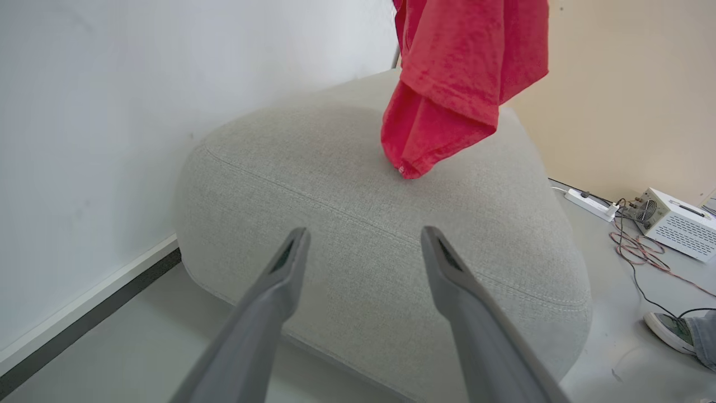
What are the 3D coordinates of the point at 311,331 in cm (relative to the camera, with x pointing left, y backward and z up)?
(6.4, -36.8, -16.1)

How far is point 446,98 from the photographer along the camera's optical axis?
255mm

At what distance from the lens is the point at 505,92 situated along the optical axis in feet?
0.839

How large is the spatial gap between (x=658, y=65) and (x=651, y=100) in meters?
0.137

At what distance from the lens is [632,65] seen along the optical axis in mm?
1061

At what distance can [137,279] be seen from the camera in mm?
490

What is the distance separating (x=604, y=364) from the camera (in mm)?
629

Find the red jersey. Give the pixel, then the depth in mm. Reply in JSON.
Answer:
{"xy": [448, 84], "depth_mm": 251}

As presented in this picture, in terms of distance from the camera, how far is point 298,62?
703mm

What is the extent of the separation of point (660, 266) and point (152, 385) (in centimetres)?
164.7

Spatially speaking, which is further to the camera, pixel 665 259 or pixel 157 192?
pixel 665 259

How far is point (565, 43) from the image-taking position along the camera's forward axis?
1.114 metres

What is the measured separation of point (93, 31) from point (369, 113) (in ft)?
1.204

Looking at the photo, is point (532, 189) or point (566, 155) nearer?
point (532, 189)

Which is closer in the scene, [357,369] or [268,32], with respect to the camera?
[357,369]

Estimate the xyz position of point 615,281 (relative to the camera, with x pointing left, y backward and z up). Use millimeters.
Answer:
(-874, -897, -236)

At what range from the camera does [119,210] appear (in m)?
0.420

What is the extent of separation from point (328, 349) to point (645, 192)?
67.09 inches
